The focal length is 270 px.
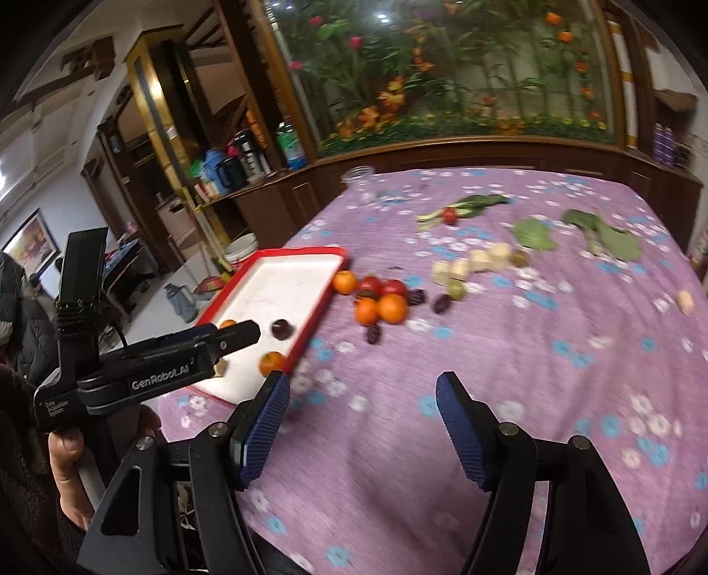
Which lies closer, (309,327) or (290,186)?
(309,327)

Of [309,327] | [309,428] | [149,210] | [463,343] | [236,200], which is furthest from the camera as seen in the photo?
[149,210]

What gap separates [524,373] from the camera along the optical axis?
0.231 metres

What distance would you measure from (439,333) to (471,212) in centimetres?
30.5

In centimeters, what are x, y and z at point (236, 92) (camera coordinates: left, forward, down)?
(101.4, 153.2, -172.2)

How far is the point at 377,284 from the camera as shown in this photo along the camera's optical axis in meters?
0.349

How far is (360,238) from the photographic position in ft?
1.712

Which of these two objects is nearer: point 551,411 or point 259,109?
point 551,411

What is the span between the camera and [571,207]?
1.374 ft

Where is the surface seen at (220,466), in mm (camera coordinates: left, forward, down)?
(39, 59, 45)

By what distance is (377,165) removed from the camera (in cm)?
136.0

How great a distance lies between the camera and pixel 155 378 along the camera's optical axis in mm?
106

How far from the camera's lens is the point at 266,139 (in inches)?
55.92

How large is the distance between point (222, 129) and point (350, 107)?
50.61 inches

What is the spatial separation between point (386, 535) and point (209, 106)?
2.696 m

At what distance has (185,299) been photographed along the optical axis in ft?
6.327

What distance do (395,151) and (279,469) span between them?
144.8 cm
